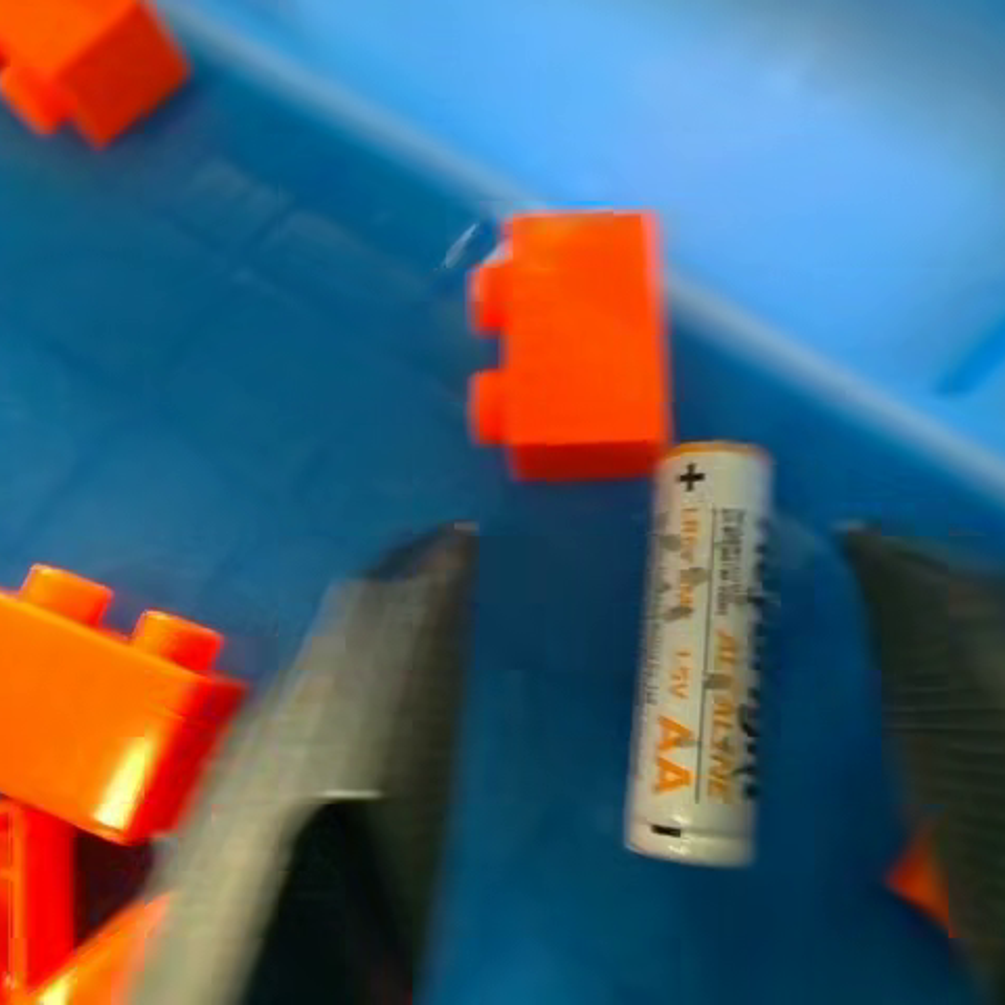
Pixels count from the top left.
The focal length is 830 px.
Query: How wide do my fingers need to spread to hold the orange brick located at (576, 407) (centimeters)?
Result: about 2.2 centimeters
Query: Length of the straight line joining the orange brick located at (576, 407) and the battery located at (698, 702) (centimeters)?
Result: about 4.0 centimeters
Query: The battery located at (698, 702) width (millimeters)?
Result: about 15 millimeters
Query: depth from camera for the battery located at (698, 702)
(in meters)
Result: about 0.102 meters
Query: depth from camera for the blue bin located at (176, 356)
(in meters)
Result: about 0.127 meters
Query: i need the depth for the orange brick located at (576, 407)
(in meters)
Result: about 0.108 meters
